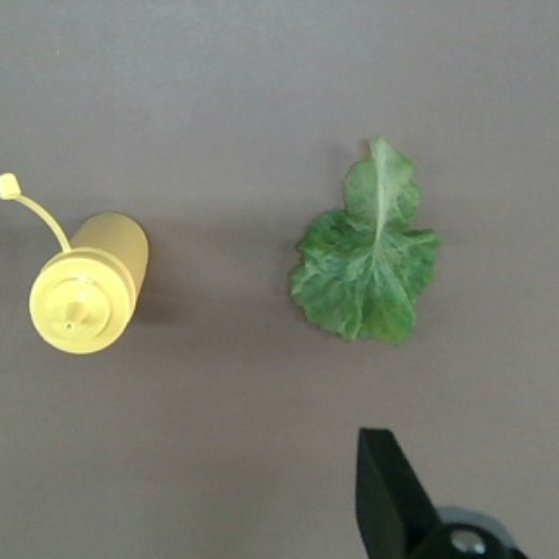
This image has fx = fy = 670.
### From the jaws, how far left or right is the yellow squeeze bottle?
0.060 m to the left

### From the jaws, how far left or right is the green lettuce leaf?
0.140 m to the right

### Along the approach axis only, how far from the fingertips to the green lettuce leaf?
roughly 0.385 m

### The yellow squeeze bottle: how far in front of the fingers, along the direction the hand points?
roughly 0.231 m

